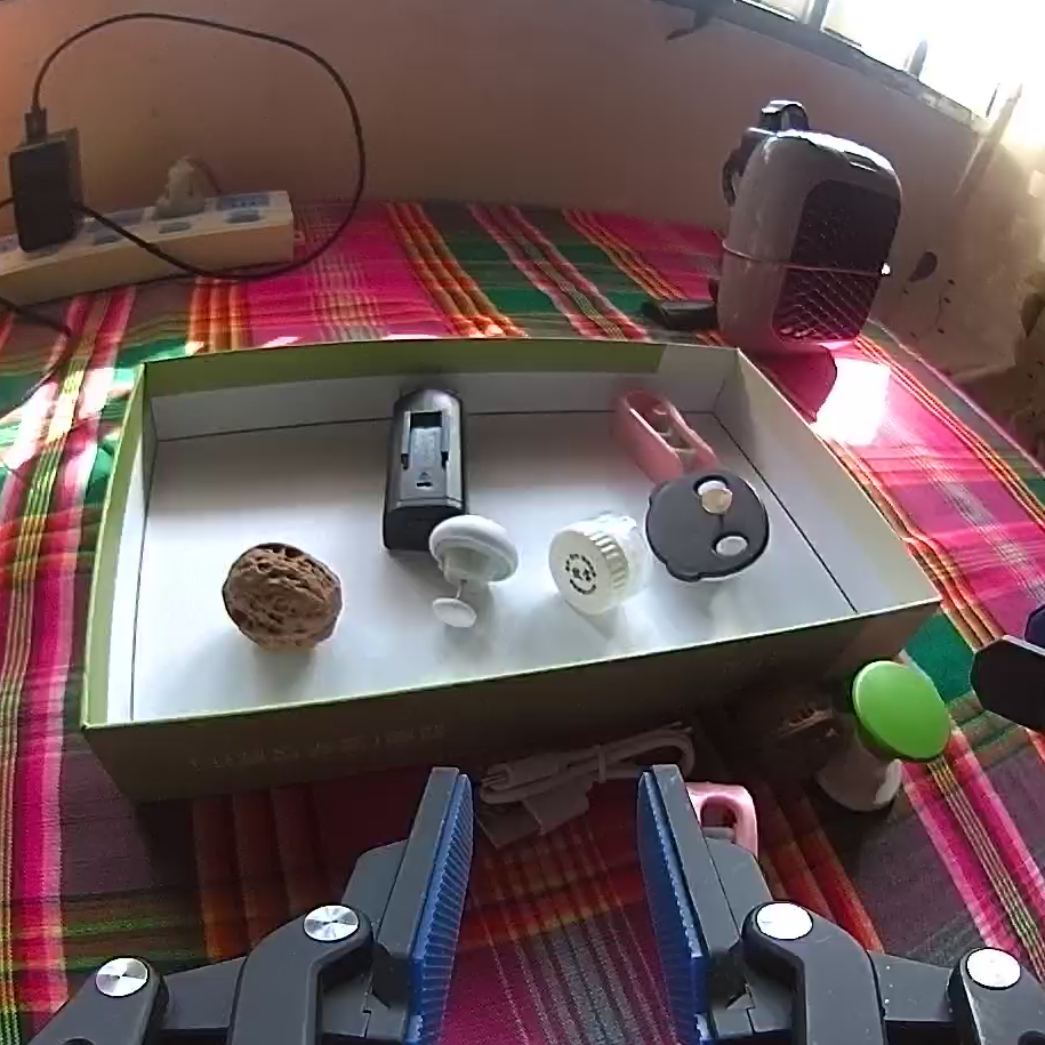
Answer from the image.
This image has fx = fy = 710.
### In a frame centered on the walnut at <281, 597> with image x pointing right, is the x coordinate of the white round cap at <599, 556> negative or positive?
positive

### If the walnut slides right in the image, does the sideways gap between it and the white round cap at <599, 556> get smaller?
yes

